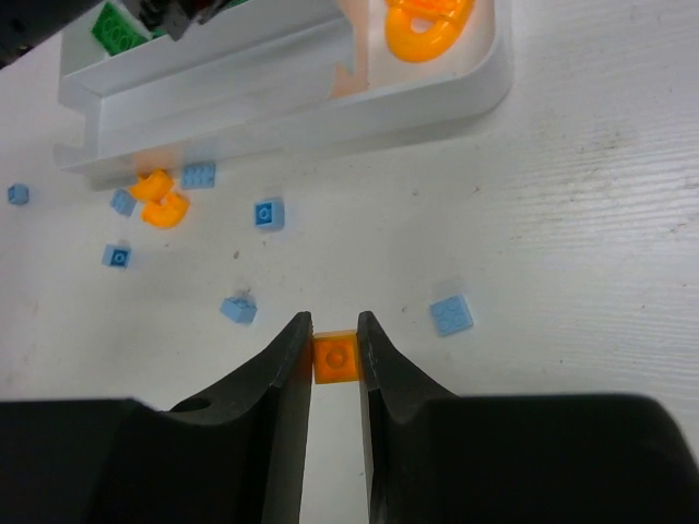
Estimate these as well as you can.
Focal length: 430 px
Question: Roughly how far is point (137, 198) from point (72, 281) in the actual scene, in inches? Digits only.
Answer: 4.4

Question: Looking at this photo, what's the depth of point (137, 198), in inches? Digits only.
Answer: 13.1

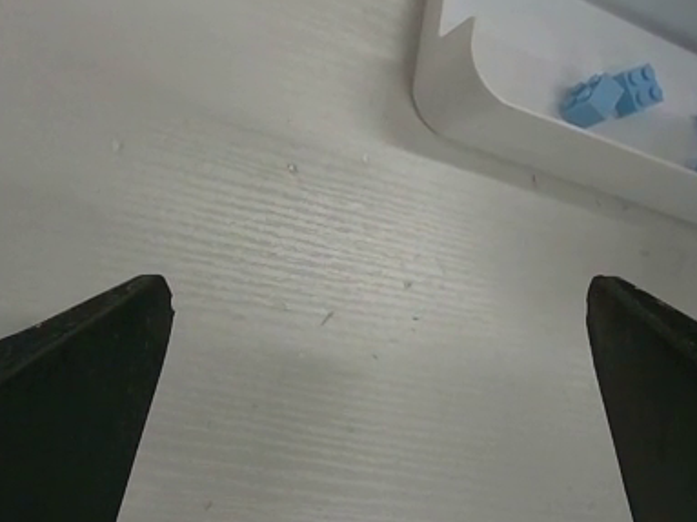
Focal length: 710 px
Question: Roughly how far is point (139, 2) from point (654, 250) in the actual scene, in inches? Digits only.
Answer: 7.8

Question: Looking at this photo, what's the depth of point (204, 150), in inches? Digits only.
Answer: 7.9

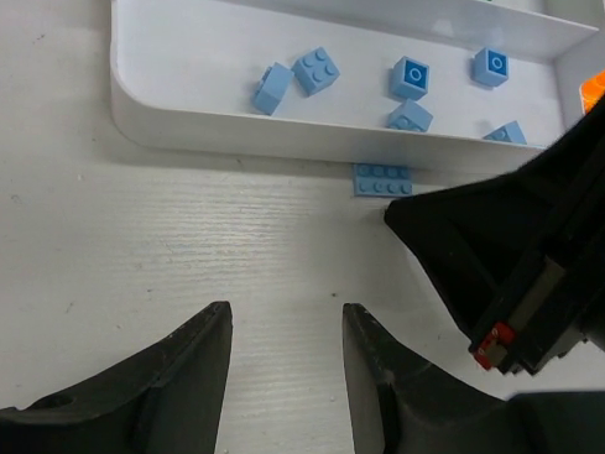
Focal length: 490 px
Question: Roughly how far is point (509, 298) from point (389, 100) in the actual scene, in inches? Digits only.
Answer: 5.2

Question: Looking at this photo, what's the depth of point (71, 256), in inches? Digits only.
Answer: 7.3

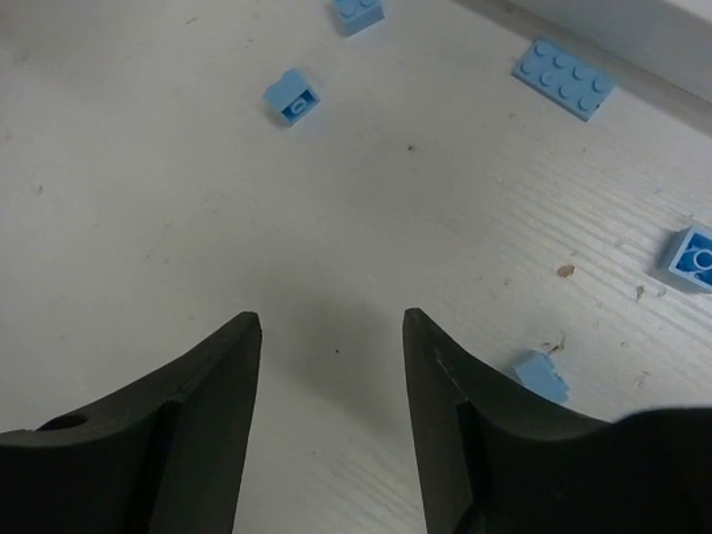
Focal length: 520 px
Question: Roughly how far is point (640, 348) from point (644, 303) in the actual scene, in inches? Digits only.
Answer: 0.6

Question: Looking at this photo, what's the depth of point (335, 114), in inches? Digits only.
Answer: 7.8

